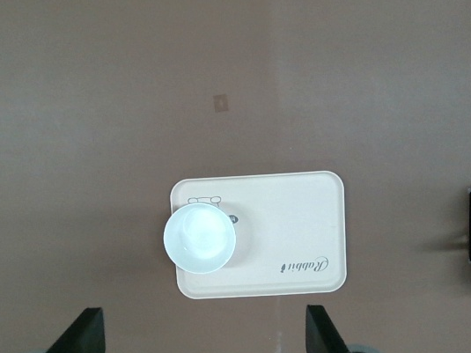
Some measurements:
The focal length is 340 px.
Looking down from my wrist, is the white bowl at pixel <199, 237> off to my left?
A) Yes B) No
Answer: A)
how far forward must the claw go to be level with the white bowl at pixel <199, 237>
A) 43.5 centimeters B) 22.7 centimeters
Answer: A)
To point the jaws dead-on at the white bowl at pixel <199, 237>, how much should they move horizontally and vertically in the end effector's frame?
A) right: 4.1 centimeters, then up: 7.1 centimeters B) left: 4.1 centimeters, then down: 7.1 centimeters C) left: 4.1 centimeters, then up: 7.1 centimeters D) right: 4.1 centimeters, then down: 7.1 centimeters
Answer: B)
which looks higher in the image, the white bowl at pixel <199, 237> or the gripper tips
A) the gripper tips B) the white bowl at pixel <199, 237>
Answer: B)
